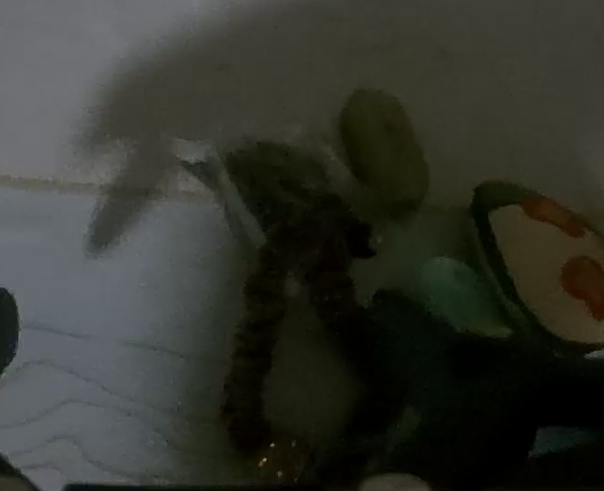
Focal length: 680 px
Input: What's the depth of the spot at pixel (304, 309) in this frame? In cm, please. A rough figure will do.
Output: approximately 21 cm
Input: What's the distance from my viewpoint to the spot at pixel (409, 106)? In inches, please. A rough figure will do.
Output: approximately 11 in
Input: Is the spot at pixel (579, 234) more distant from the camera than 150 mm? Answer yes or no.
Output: yes
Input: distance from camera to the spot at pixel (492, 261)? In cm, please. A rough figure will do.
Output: approximately 21 cm
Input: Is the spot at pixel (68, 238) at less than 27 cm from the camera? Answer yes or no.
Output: yes
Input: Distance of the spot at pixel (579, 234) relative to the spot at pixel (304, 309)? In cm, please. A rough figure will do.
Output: approximately 9 cm
